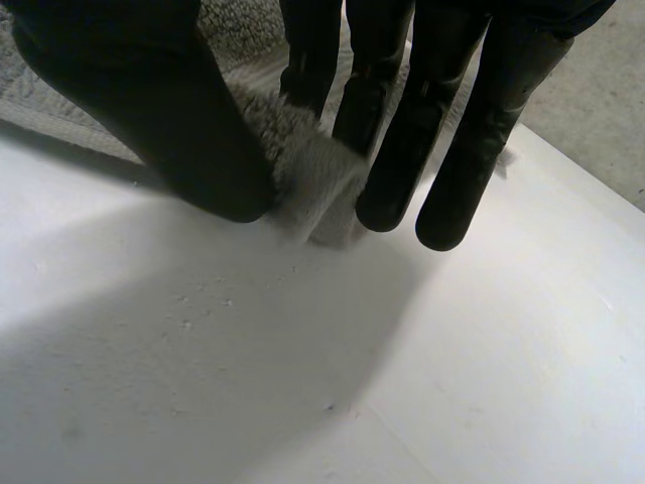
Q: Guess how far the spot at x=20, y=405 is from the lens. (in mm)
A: 75 mm.
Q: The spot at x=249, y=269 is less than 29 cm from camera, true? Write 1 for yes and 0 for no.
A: 1
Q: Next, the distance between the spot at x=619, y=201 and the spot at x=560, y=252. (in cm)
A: 31 cm.
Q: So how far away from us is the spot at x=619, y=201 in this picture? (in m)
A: 0.47 m.
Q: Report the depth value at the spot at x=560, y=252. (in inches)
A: 10 in.
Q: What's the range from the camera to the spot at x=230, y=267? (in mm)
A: 121 mm.
